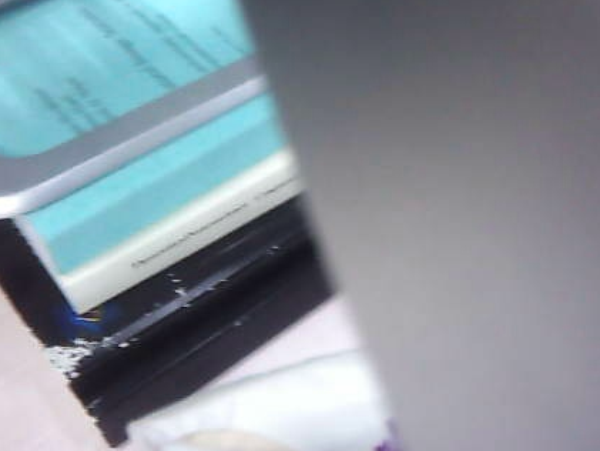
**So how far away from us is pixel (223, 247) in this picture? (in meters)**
0.298 m

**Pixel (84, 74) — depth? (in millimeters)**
298 mm

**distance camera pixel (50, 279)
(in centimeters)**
28.8 cm

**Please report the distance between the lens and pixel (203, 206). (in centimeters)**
28.6 cm

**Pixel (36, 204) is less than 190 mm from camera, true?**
nope

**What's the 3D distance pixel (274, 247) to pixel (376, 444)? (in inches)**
7.9 in

